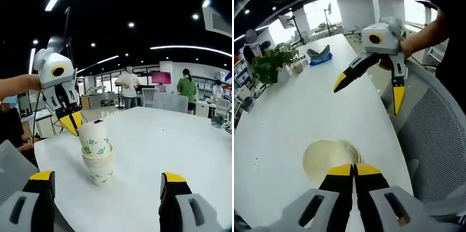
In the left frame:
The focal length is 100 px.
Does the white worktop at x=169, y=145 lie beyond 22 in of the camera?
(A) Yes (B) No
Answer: (B)
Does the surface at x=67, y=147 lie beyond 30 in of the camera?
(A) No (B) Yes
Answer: (A)
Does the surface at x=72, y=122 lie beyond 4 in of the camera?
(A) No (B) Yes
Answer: (B)
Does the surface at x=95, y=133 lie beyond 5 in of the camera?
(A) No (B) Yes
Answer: (B)
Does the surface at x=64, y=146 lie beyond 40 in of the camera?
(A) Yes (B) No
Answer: (B)
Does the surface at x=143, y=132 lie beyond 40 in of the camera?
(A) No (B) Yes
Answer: (A)
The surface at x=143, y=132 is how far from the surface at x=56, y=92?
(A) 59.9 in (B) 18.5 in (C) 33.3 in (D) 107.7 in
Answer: (B)
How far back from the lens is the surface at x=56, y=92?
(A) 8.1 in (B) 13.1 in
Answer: (A)
